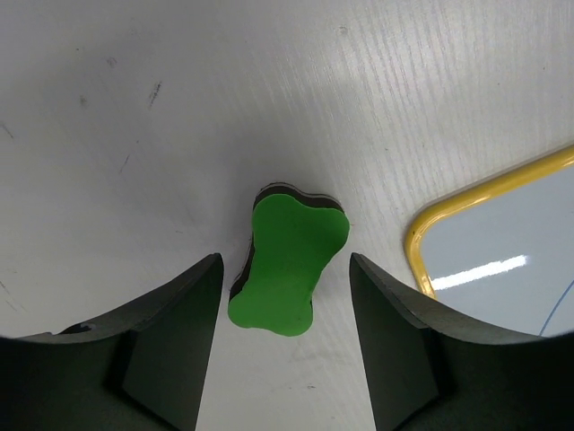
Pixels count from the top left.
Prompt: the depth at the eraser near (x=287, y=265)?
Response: Depth: 154 millimetres.

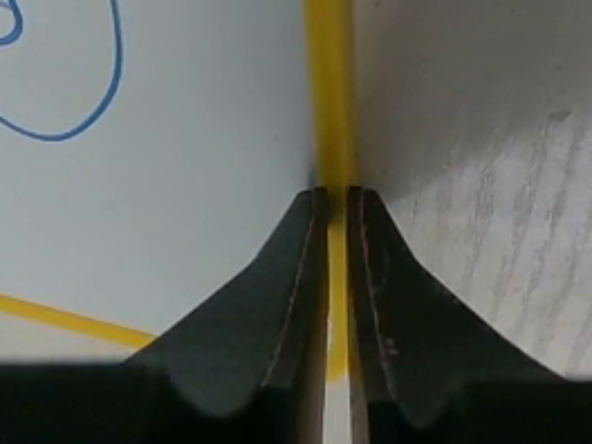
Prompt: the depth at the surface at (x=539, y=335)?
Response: Depth: 161 millimetres.

